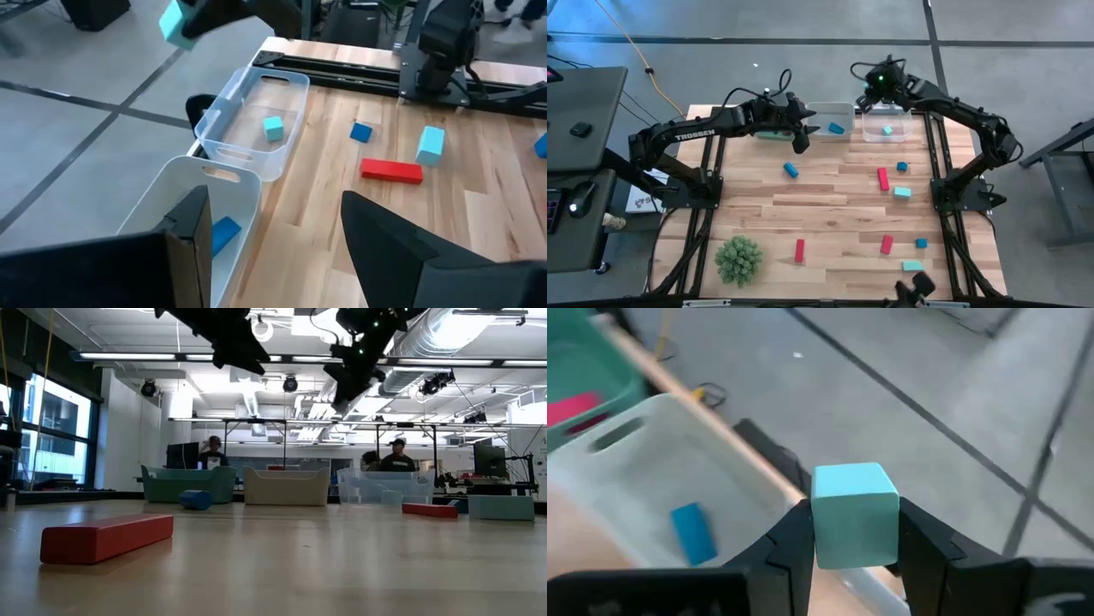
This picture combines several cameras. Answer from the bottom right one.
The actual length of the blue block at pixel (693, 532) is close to sixty-six millimetres.
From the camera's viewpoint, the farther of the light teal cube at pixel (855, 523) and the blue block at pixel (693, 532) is the blue block.
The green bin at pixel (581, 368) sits three hundred seventy-four millimetres from the camera.
